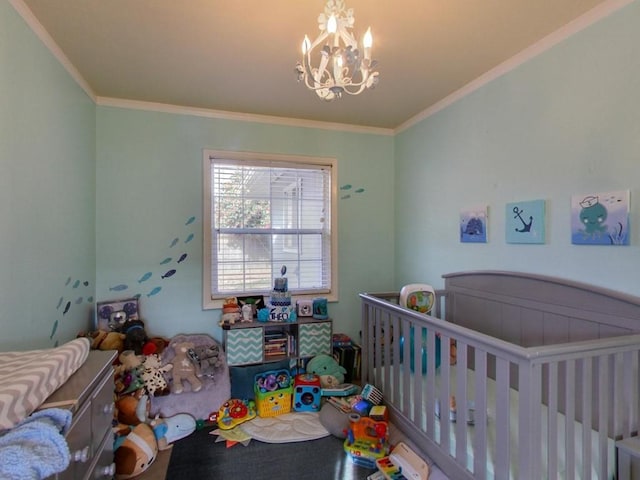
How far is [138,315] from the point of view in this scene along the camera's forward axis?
2.53 m

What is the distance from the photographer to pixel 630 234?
139 cm

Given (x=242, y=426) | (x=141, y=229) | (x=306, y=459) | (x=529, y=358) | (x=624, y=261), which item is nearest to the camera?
(x=529, y=358)

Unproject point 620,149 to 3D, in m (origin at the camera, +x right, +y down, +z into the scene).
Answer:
(1.33, -0.40, 1.44)

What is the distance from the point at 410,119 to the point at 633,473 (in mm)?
2598

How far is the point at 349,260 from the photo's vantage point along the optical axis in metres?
3.09

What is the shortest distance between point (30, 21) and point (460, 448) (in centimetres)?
275

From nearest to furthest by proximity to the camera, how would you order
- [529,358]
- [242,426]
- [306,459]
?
1. [529,358]
2. [306,459]
3. [242,426]

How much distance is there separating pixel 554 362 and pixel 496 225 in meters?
1.16

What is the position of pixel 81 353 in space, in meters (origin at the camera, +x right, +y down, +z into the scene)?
(-0.87, 0.41, 1.19)

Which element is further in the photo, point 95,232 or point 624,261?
point 95,232

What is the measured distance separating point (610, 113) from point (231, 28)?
6.06 ft

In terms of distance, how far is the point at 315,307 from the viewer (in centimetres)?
276

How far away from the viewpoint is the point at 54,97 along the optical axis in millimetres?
1800

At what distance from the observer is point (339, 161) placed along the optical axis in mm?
3047

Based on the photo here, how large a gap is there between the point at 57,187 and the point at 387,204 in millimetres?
2546

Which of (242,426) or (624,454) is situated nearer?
(624,454)

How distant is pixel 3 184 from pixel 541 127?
2.59 meters

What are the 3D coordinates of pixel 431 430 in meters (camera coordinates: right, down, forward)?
(0.54, 0.92, 1.58)

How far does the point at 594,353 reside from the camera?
44.7 inches

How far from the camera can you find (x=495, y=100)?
205 centimetres

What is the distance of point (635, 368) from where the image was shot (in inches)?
50.1

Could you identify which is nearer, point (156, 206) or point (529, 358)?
point (529, 358)
